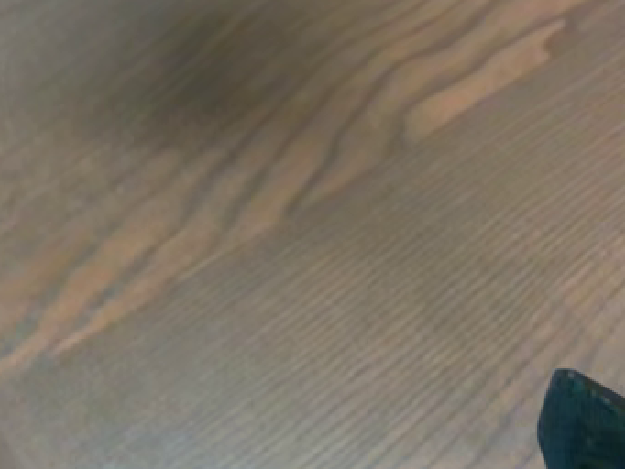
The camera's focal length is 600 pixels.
need distance the surface at (44, 330) to the surface at (83, 398)
No need to be exact. Answer: Estimated: 0.04 m.
How much is the distance from the surface at (583, 306) to the surface at (327, 198)? No need to be exact. Answer: approx 0.15 m
Find the depth of the surface at (583, 306). No need to be exact. Answer: 0.33 m, roughly.
How far into the scene is the surface at (44, 330), counting from the camera? No need to be exact. Answer: Roughly 0.30 m from the viewpoint.
Estimate the distance from the camera to the surface at (149, 272). No need to be exact. Answer: It's roughly 0.31 m from the lens.
How far into the scene is the surface at (327, 198), counting from the camera? No need to be exact. Answer: The camera is 0.33 m from the surface at (327, 198).
